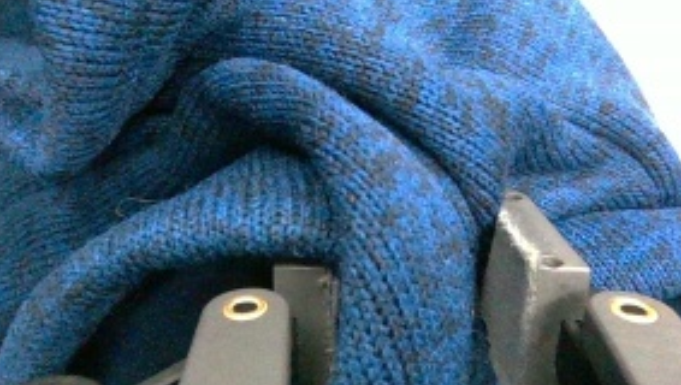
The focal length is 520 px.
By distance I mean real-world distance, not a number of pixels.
d(point (403, 164), point (191, 169)) ... 0.039 m
sensor-to-dark blue knitted garment at (357, 145) distance ... 0.082 m
measured depth of point (496, 13) ... 0.127 m
